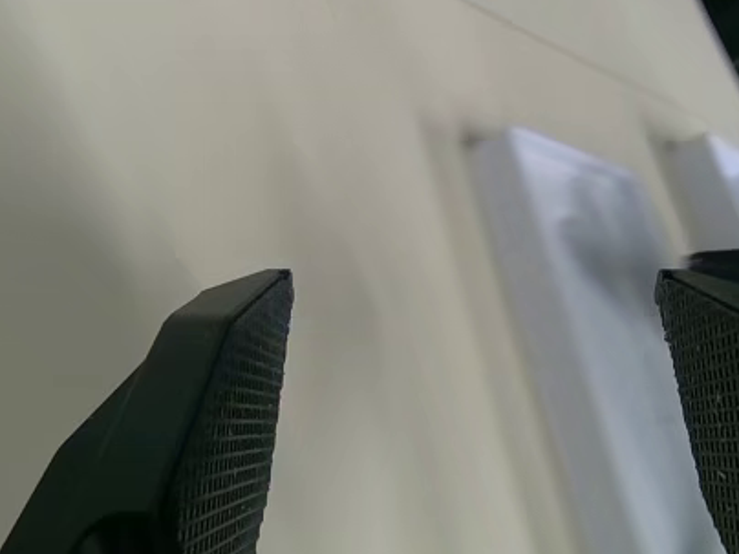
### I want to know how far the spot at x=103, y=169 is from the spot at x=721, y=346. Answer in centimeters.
Estimated: 12.2 cm.

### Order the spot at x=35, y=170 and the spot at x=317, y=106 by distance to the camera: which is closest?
the spot at x=35, y=170

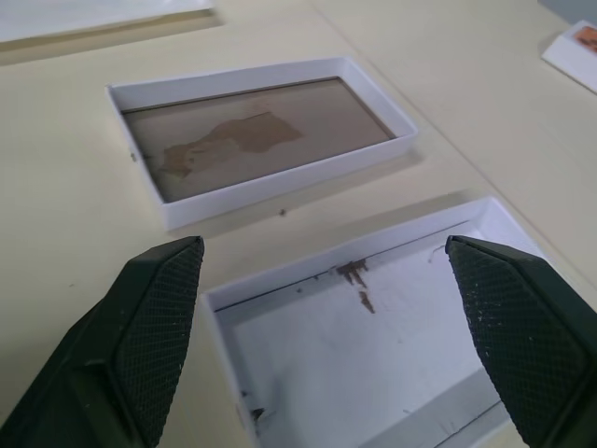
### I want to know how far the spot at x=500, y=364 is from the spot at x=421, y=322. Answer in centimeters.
Estimated: 13.4 cm.

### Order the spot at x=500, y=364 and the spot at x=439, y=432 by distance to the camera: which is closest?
the spot at x=500, y=364

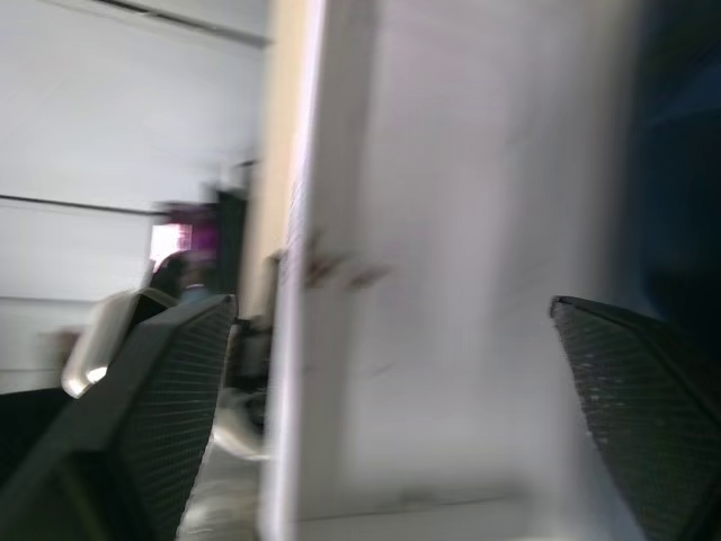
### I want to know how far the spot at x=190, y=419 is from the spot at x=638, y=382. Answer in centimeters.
Estimated: 7.4 cm.

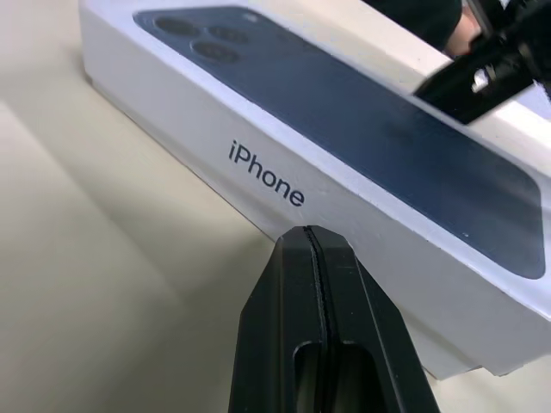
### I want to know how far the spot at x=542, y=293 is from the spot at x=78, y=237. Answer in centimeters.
Estimated: 12.5 cm.

